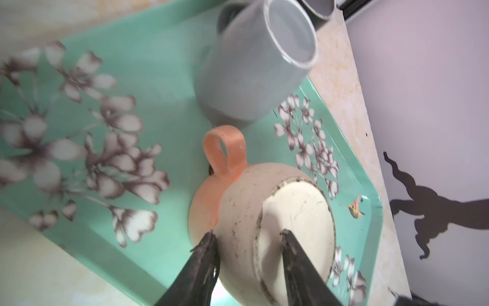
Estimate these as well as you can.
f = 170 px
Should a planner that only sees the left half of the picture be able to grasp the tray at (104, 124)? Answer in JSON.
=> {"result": "yes"}
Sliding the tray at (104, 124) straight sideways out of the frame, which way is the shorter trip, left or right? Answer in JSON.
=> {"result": "left"}
